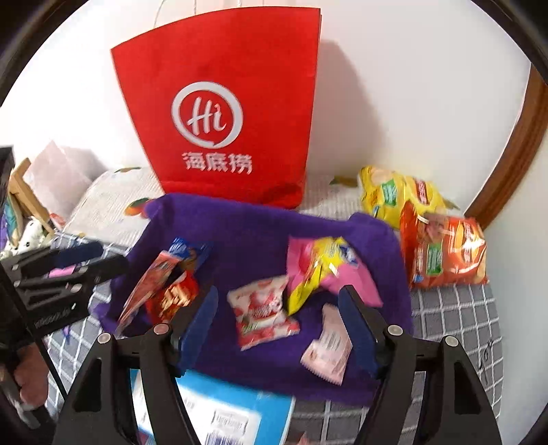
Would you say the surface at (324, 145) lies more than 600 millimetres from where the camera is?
nope
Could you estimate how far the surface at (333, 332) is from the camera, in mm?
192
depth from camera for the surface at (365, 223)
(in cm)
25.9
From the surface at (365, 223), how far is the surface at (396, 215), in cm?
6.2
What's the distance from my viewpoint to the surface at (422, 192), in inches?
11.1
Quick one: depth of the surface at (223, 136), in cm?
21.0
